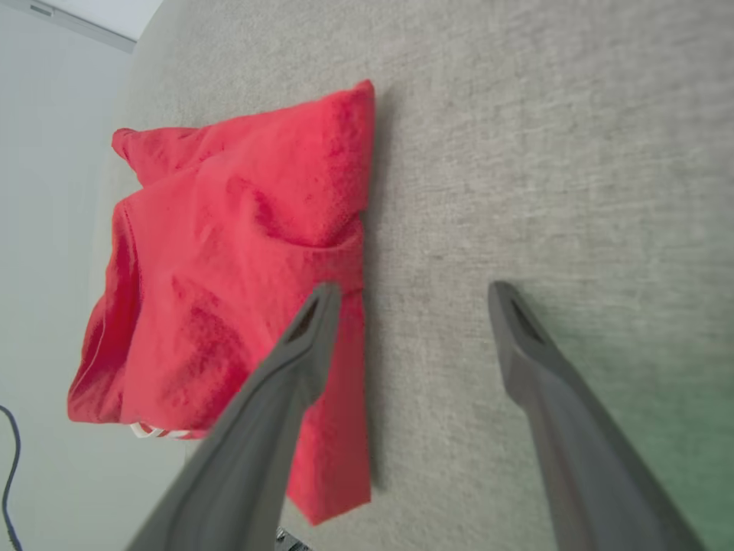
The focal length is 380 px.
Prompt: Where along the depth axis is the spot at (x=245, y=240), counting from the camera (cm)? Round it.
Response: Approx. 14 centimetres.

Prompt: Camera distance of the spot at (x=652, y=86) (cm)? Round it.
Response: Approx. 7 centimetres.

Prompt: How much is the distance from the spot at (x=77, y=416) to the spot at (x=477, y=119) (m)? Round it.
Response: Approx. 0.27 metres.

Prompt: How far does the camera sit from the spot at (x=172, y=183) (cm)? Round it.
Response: Approx. 21 centimetres.

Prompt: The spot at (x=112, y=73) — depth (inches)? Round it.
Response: Approx. 34 inches.

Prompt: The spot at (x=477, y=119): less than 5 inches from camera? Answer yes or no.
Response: Yes.

